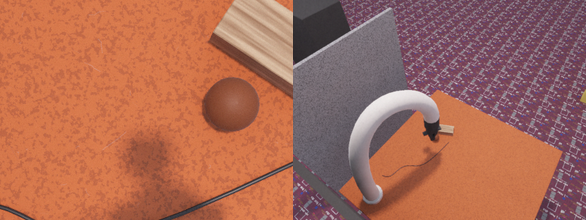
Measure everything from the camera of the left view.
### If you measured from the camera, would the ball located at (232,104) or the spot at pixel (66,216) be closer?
the ball located at (232,104)

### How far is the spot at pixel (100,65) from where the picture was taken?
about 31.4 centimeters

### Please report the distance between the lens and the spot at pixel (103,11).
about 31.5 centimeters

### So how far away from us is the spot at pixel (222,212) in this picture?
about 30.2 centimeters

